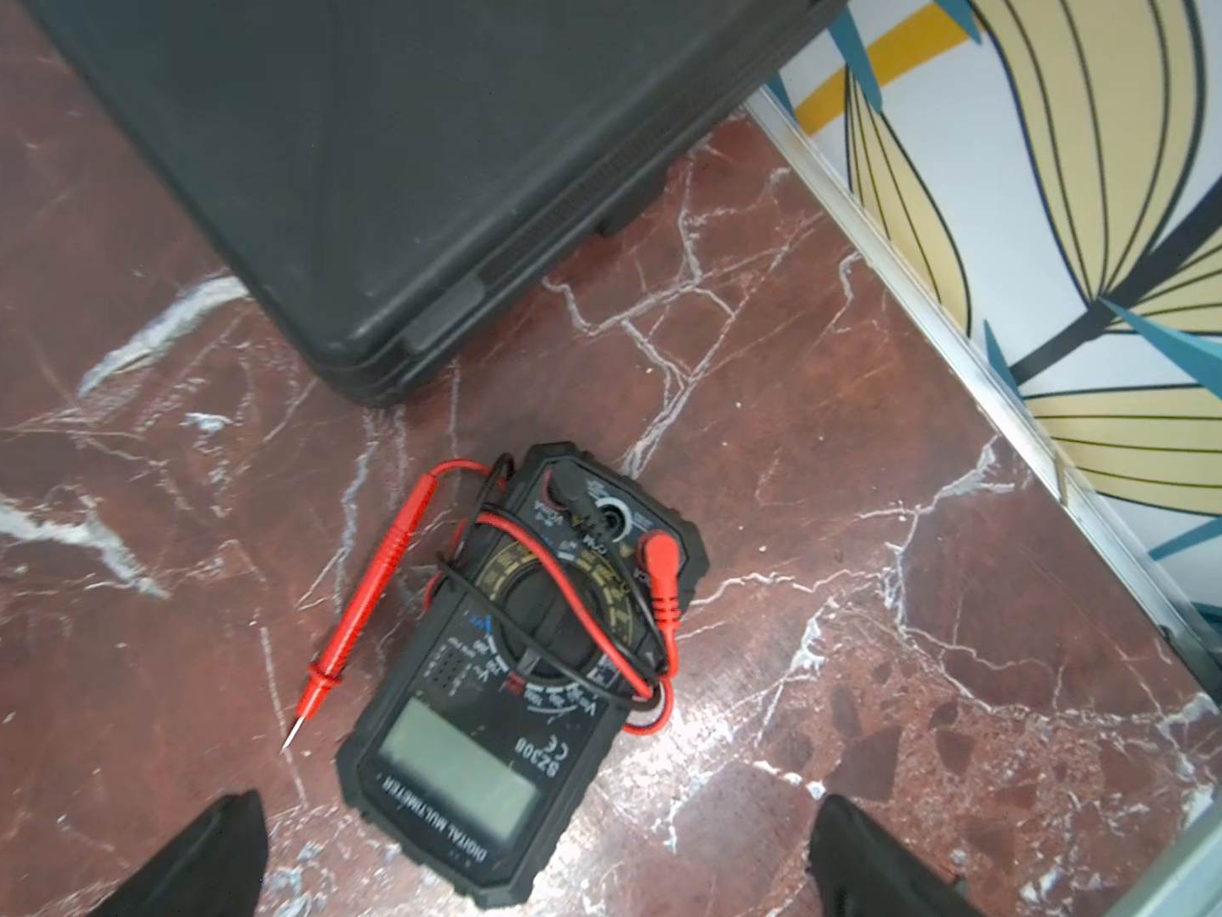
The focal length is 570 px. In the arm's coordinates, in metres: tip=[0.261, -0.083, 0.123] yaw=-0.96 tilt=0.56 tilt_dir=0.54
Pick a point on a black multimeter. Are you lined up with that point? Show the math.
Black multimeter: at (472, 754)
Spot straight below the gripper: (521, 714)
Gap right in the image ≈ -0.014 m
Gap up in the image ≈ -0.010 m
Image right, in the arm's axes = (cos(yaw), sin(yaw)) = (cos(-0.96), sin(-0.96)) = (0.574, -0.819)
Image up, in the arm's axes = (-sin(yaw), cos(yaw)) = (0.819, 0.574)
Move = gap right * image right + gap up * image up = -0.014 * (0.574, -0.819) + (-0.010) * (0.819, 0.574) = (-0.016, 0.006) m
Goal = tip + move = (0.261, -0.083) + (-0.016, 0.006) = (0.245, -0.077) m
Length of the move = sqrt((-0.016)^2 + 0.006^2) = 0.017 m
Lined up (within 0.02 m)? 0.017 < 0.02, so yes
